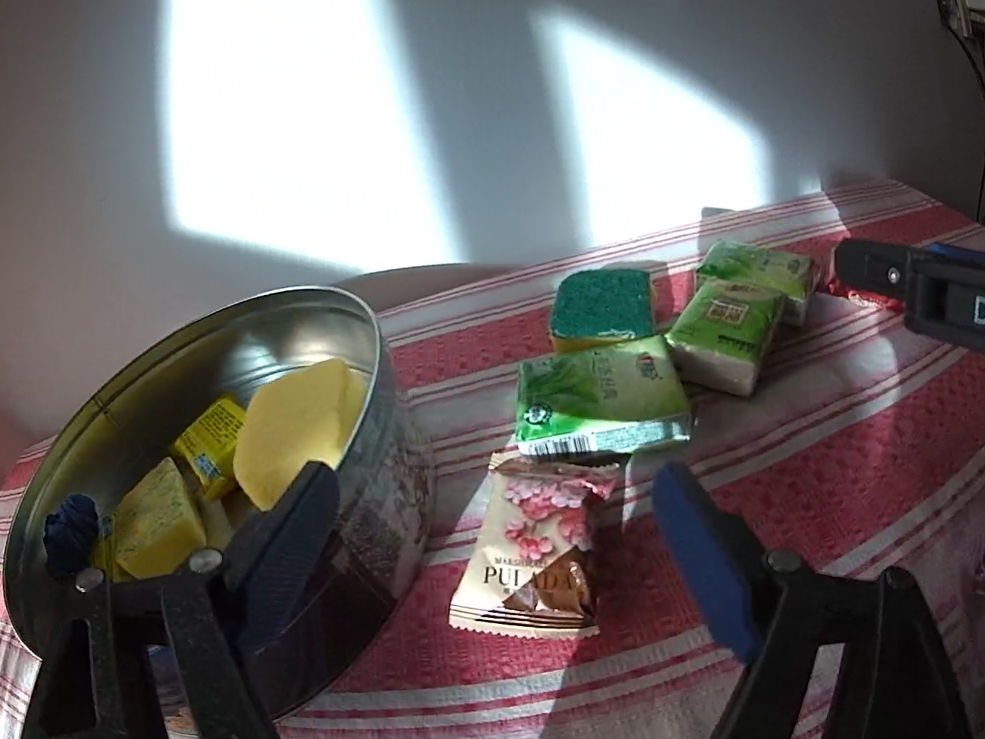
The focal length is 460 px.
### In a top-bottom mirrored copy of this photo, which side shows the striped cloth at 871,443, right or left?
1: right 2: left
1

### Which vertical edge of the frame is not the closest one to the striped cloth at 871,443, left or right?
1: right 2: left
2

